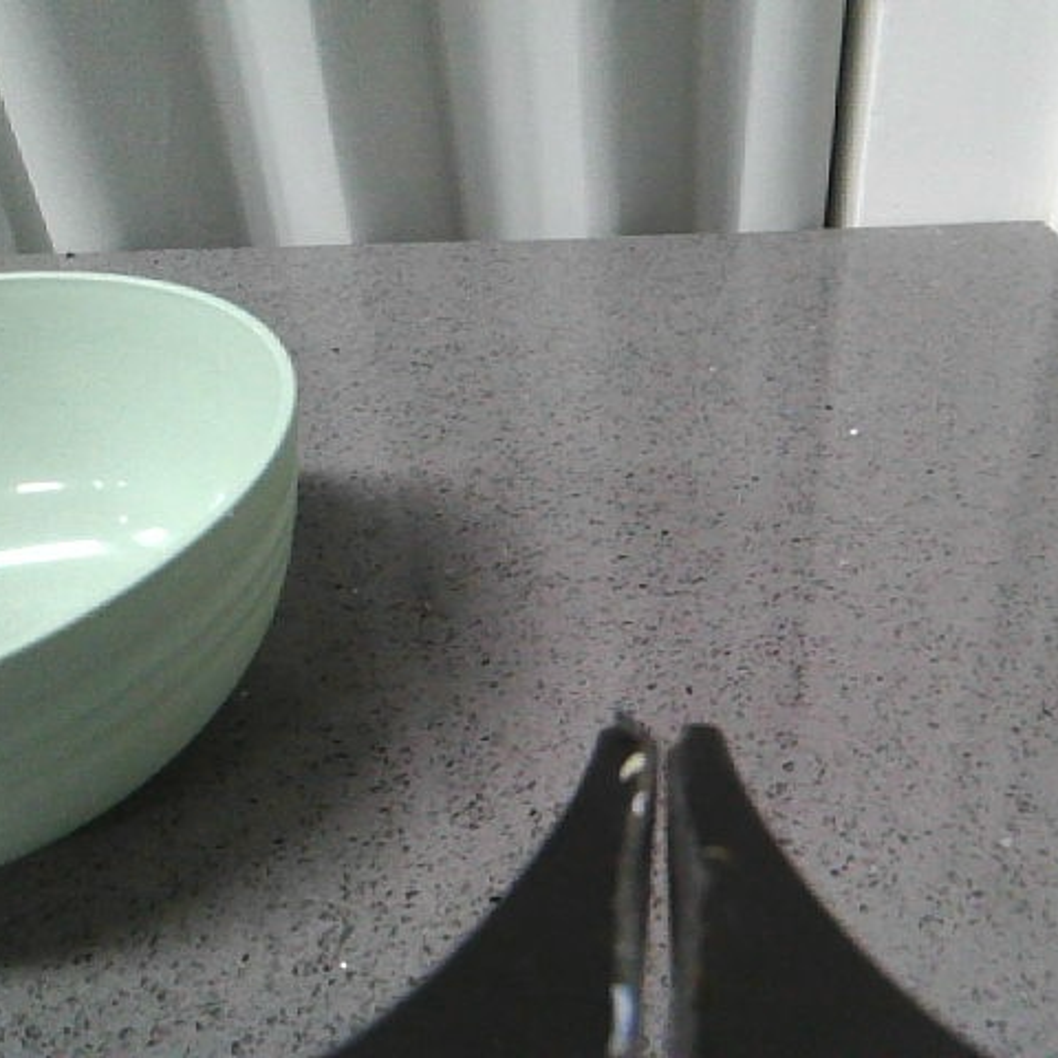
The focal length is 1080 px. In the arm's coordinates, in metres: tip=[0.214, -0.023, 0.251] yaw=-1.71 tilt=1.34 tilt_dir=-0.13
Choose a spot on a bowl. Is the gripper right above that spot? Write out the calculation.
Bowl: at (124, 472)
Spot straight below the gripper: below the image
Offset right in the image ≈ -0.178 m
Offset up in the image ≈ 0.224 m
Image right, in the arm's axes = (cos(yaw), sin(yaw)) = (cos(-1.71), sin(-1.71)) = (-0.139, -0.990)
Image up, in the arm's axes = (-sin(yaw), cos(yaw)) = (0.990, -0.139)
Move = offset right · image right + offset up · image up = -0.178 · (-0.139, -0.990) + 0.224 · (0.990, -0.139) = (0.247, 0.145) m
Goal = tip + move = (0.214, -0.023) + (0.247, 0.145) = (0.461, 0.122) m
Length of the move = √(0.247² + 0.145²) = 0.286 m
Lined up (within 0.02 m)? 0.286 ≥ 0.02, so no
